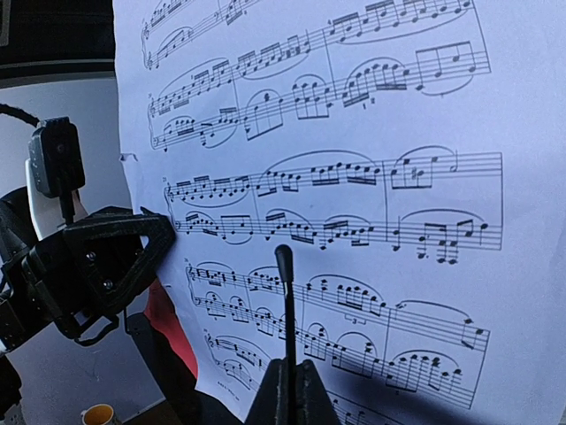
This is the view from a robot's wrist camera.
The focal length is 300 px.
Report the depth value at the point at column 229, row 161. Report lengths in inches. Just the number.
5.0
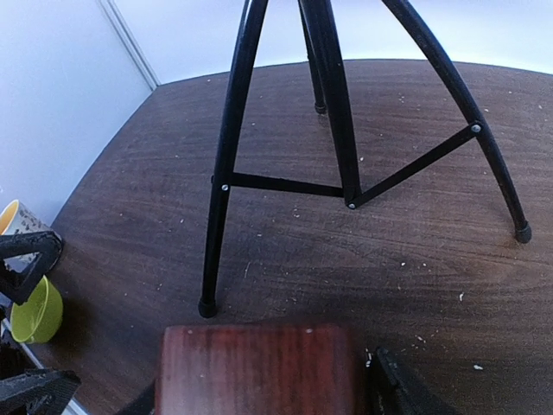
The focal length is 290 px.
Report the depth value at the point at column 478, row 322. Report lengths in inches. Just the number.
8.2
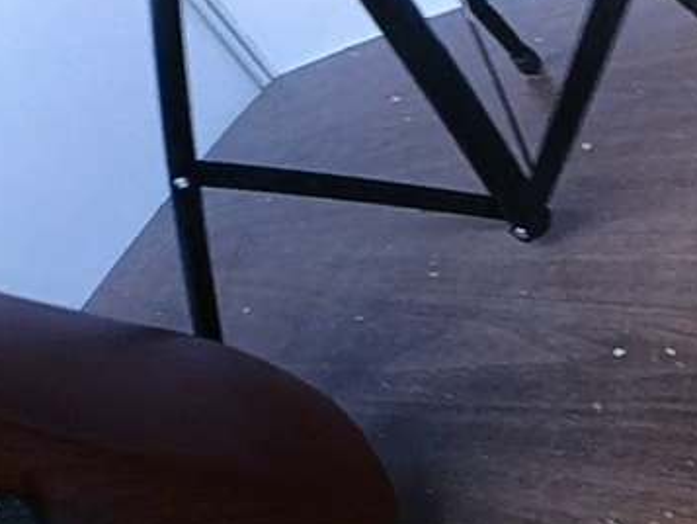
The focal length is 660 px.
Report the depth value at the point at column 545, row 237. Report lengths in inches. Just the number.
12.6
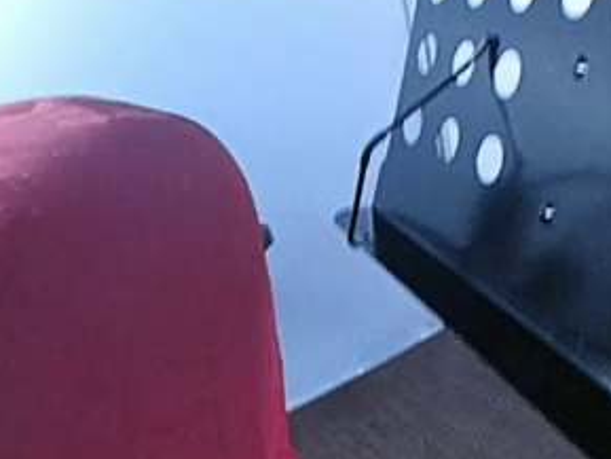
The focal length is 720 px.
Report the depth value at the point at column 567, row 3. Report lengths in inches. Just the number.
11.4
